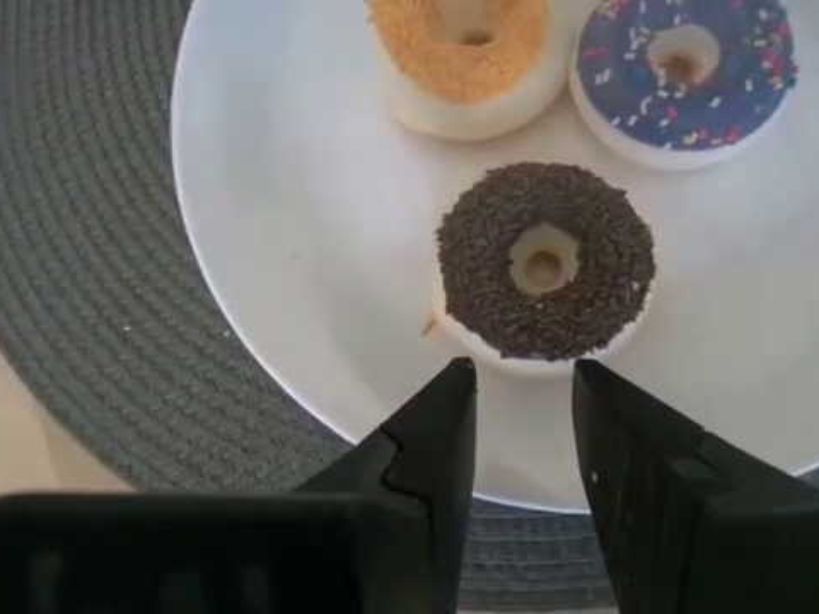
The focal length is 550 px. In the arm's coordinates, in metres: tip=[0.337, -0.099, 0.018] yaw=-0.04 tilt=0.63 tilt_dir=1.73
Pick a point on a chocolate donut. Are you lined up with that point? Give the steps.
Chocolate donut: pixel (545, 261)
Going straight down, the gripper lands at: (529, 405)
Gap right in the image ≈ 0.004 m
Gap up in the image ≈ 0.029 m
Image right, in the arm's axes = (cos(yaw), sin(yaw)) = (cos(-0.04), sin(-0.04)) = (0.999, -0.040)
Image up, in the arm's axes = (-sin(yaw), cos(yaw)) = (0.040, 0.999)
Move = gap right × image right + gap up × image up = 0.004 × (0.999, -0.040) + 0.029 × (0.040, 0.999) = (0.005, 0.029) m
New position = tip + move = (0.337, -0.099) + (0.005, 0.029) = (0.342, -0.070) m
Length of the move = √(0.005² + 0.029²) = 0.029 m
Lined up (within 0.02 m)? 0.029 ≥ 0.02, so no
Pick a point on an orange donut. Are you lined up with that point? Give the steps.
Orange donut: pixel (471, 50)
Going straight down, the gripper lands at: (529, 405)
Gap right in the image ≈ -0.011 m
Gap up in the image ≈ 0.079 m
Image right, in the arm's axes = (cos(yaw), sin(yaw)) = (cos(-0.04), sin(-0.04)) = (0.999, -0.040)
Image up, in the arm's axes = (-sin(yaw), cos(yaw)) = (0.040, 0.999)
Move = gap right × image right + gap up × image up = -0.011 × (0.999, -0.040) + 0.079 × (0.040, 0.999) = (-0.008, 0.079) m
New position = tip + move = (0.337, -0.099) + (-0.008, 0.079) = (0.329, -0.020) m
Length of the move = √((-0.008)² + 0.079²) = 0.079 m
Lined up (within 0.02 m)? 0.079 ≥ 0.02, so no
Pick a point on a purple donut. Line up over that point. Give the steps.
Purple donut: pixel (683, 69)
Going straight down, the gripper lands at: (529, 405)
Gap right in the image ≈ 0.036 m
Gap up in the image ≈ 0.074 m
Image right, in the arm's axes = (cos(yaw), sin(yaw)) = (cos(-0.04), sin(-0.04)) = (0.999, -0.040)
Image up, in the arm's axes = (-sin(yaw), cos(yaw)) = (0.040, 0.999)
Move = gap right × image right + gap up × image up = 0.036 × (0.999, -0.040) + 0.074 × (0.040, 0.999) = (0.039, 0.072) m
New position = tip + move = (0.337, -0.099) + (0.039, 0.072) = (0.376, -0.027) m
Length of the move = √(0.039² + 0.072²) = 0.082 m
Lined up already (within 0.02 m)? 0.082 ≥ 0.02, so no
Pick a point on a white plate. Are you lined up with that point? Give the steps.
White plate: pixel (268, 203)
Going straight down, the gripper lands at: (529, 405)
Gap right in the image ≈ -0.067 m
Gap up in the image ≈ 0.052 m
Image right, in the arm's axes = (cos(yaw), sin(yaw)) = (cos(-0.04), sin(-0.04)) = (0.999, -0.040)
Image up, in the arm's axes = (-sin(yaw), cos(yaw)) = (0.040, 0.999)
Move = gap right × image right + gap up × image up = -0.067 × (0.999, -0.040) + 0.052 × (0.040, 0.999) = (-0.065, 0.055) m
New position = tip + move = (0.337, -0.099) + (-0.065, 0.055) = (0.272, -0.044) m
Length of the move = √((-0.065)² + 0.055²) = 0.085 m
Lined up (within 0.02 m)? 0.085 ≥ 0.02, so no
